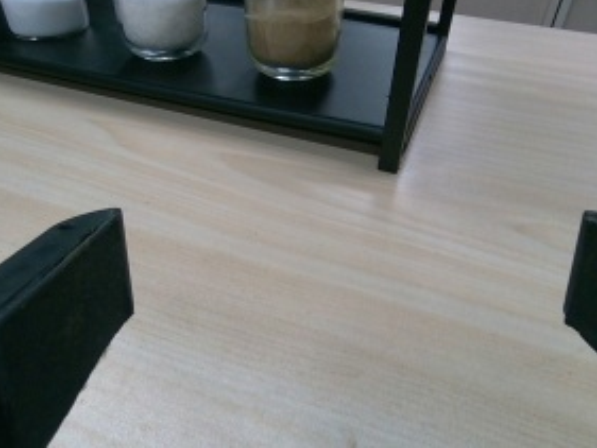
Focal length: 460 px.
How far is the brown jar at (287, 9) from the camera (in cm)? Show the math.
Real size ~ 5.7 cm
Opposite edges: (245, 9), (343, 9)
Size in pixels = 343 - 245 = 98 px
Distance from the camera = focal length * real size / size in pixels = 460 * 5.7 / 98 = 26.8 cm
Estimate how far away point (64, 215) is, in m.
0.197
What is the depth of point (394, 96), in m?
0.211
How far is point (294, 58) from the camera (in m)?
0.273
